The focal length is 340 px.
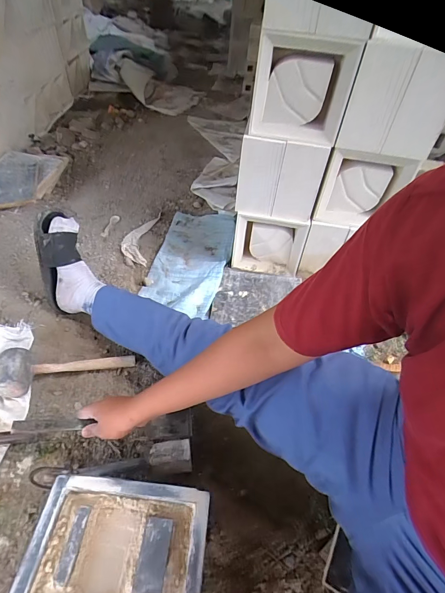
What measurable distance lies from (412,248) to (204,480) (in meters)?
0.591

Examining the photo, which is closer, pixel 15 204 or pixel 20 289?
pixel 20 289

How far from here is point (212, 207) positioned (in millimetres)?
1378

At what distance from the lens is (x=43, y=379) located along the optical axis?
786 mm

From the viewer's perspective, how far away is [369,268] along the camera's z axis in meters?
0.306

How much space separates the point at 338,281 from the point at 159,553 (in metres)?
0.447

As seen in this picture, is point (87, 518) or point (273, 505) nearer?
point (87, 518)

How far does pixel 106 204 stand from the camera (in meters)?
1.290

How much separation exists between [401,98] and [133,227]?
2.902ft

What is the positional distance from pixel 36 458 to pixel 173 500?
12.68 inches

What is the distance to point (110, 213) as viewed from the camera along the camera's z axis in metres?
1.259

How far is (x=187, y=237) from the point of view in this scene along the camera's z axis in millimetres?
1216

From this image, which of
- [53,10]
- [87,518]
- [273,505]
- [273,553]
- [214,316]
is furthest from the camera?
[53,10]

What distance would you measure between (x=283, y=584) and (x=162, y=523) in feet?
0.783

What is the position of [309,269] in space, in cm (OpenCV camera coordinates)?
(27.5, -8.7, 107.2)

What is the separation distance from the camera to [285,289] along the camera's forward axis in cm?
102.6

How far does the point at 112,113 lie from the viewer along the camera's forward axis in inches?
76.40

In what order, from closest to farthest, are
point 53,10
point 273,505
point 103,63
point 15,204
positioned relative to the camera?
point 273,505 → point 15,204 → point 53,10 → point 103,63

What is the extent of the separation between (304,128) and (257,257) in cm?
39.4

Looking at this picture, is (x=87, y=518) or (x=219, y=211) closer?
(x=87, y=518)

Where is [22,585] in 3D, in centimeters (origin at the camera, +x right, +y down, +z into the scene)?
(-26.1, 37.7, 44.1)

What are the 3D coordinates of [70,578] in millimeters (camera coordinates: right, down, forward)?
(-205, 382, 457)

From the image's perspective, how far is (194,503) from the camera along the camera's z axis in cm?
51.7
